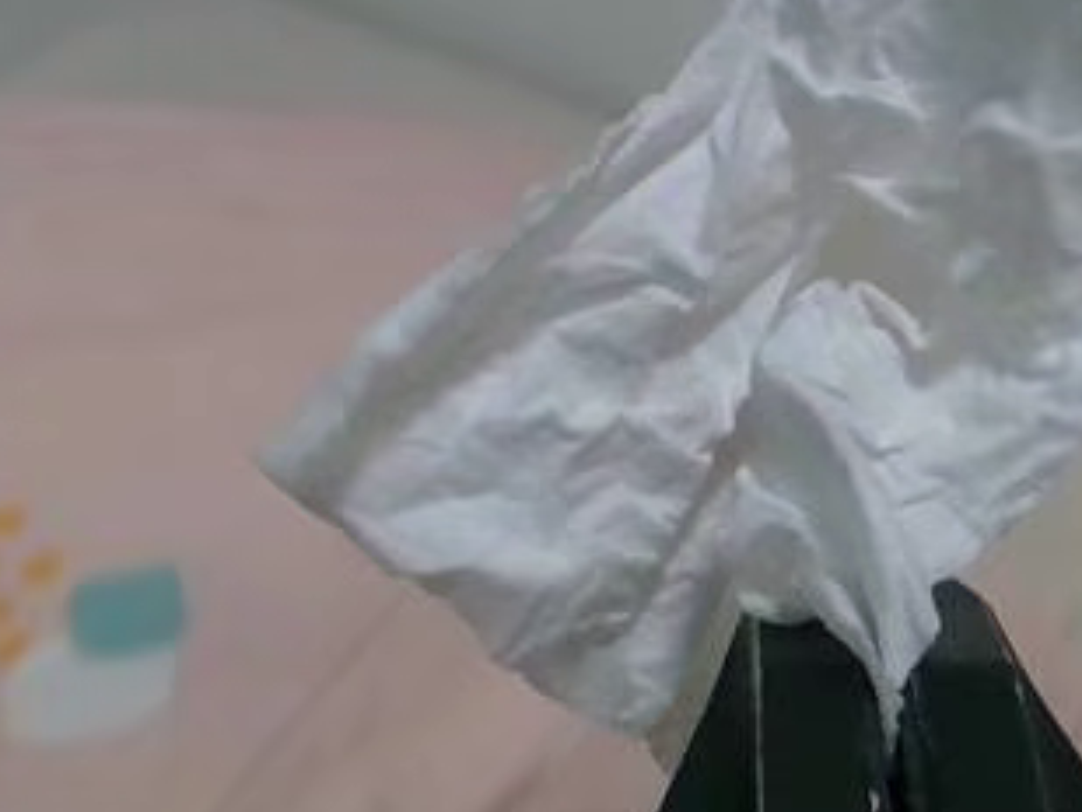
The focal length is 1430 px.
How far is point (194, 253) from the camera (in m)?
0.407
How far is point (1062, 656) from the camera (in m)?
0.526
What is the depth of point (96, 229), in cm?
40.4
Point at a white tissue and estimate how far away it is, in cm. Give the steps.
Position in the image: (761, 365)
Endpoints: (644, 102), (1077, 453)
Span in pixels = √((1077 - 644)² + (453 - 102)²) = 557 px
Actual span ≈ 4.5 cm
Depth = focal length × actual span / span in pixels = 1430 × 4.5 / 557 = 11.6 cm
